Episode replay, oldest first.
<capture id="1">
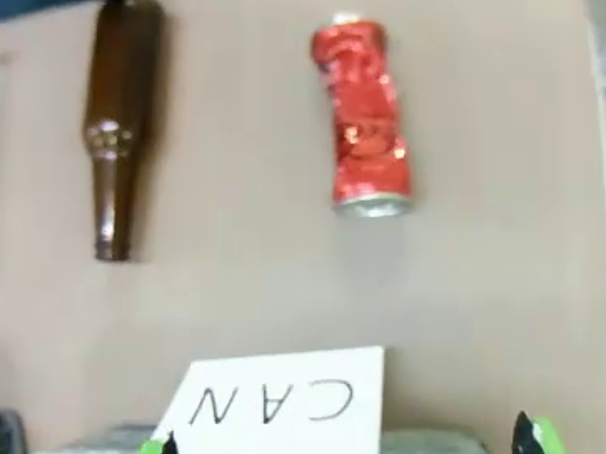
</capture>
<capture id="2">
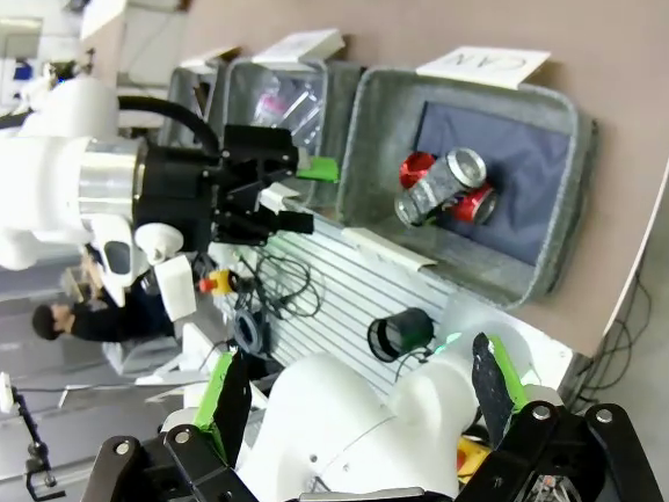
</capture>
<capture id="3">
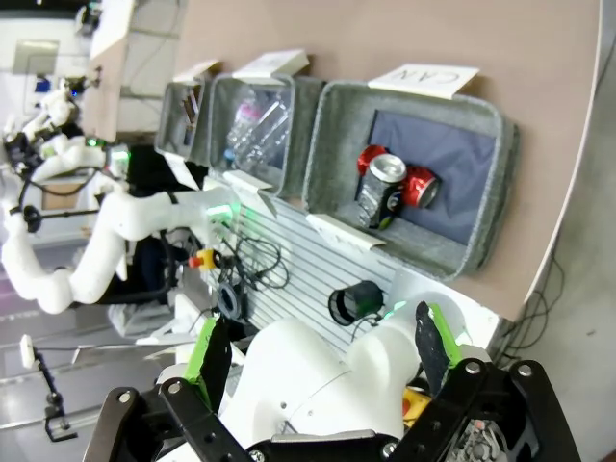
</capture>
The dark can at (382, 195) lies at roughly 19 in from the camera.
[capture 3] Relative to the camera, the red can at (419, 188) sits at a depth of 19 in.
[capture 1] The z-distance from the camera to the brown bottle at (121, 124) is 16 in.
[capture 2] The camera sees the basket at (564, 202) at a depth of 14 in.
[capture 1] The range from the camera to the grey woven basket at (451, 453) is 11 in.
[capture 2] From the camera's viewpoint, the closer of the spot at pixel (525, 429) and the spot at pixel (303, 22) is the spot at pixel (525, 429).
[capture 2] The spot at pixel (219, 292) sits 49 in from the camera.
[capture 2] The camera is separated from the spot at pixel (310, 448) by 16 in.
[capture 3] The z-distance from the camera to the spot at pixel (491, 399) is 3 in.
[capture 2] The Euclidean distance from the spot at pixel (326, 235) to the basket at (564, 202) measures 25 in.
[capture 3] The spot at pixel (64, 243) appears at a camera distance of 183 in.
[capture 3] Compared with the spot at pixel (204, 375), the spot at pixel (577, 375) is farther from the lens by 37 in.
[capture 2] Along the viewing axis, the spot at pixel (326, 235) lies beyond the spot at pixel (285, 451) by 21 in.
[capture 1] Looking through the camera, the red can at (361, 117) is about 15 in away.
